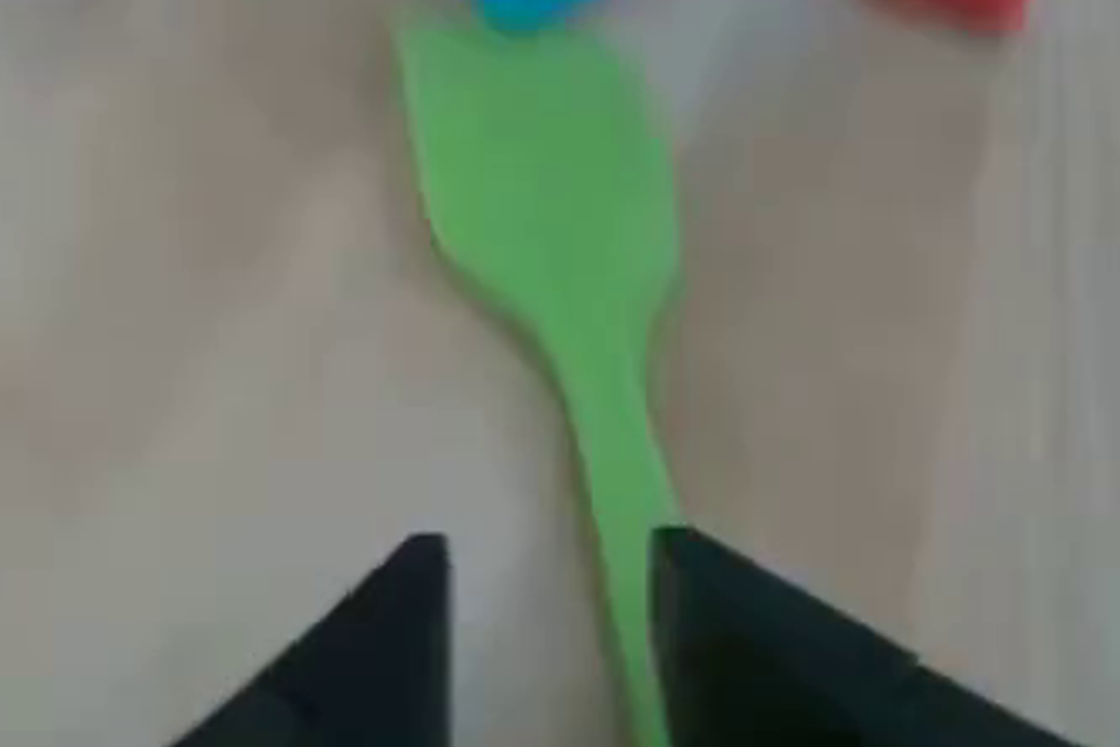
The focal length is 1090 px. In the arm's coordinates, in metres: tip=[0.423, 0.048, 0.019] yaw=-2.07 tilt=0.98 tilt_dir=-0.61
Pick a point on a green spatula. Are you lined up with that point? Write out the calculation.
Green spatula: pixel (553, 217)
Spot straight below the gripper: (488, 666)
Offset right in the picture ≈ 0.010 m
Offset up in the picture ≈ 0.069 m
Picture right, in the arm's axes = (cos(yaw), sin(yaw)) = (cos(-2.07), sin(-2.07)) = (-0.479, -0.878)
Picture up, in the arm's axes = (-sin(yaw), cos(yaw)) = (0.878, -0.479)
Move = offset right × picture right + offset up × picture up = 0.010 × (-0.479, -0.878) + 0.069 × (0.878, -0.479) = (0.056, -0.042) m
New position = tip + move = (0.423, 0.048) + (0.056, -0.042) = (0.479, 0.006) m
Distance to move = √(0.056² + (-0.042)²) = 0.070 m
Lined up (within 0.02 m)? 0.070 ≥ 0.02, so no
